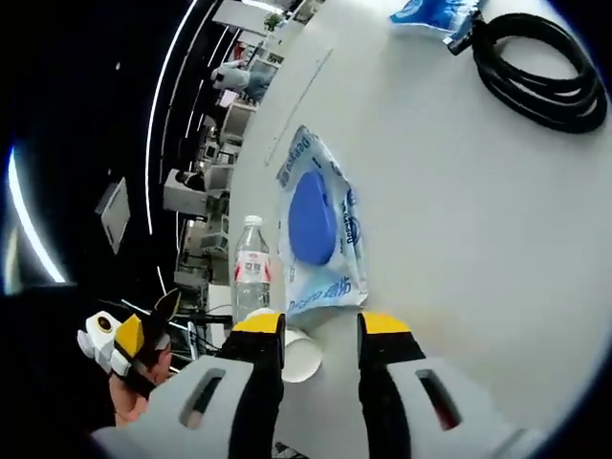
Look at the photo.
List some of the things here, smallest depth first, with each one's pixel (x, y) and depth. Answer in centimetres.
white paper cup: [303, 356]; 16.1 cm
white blue plastic packet: [320, 249]; 18.7 cm
clear plastic bottle: [251, 291]; 28.5 cm

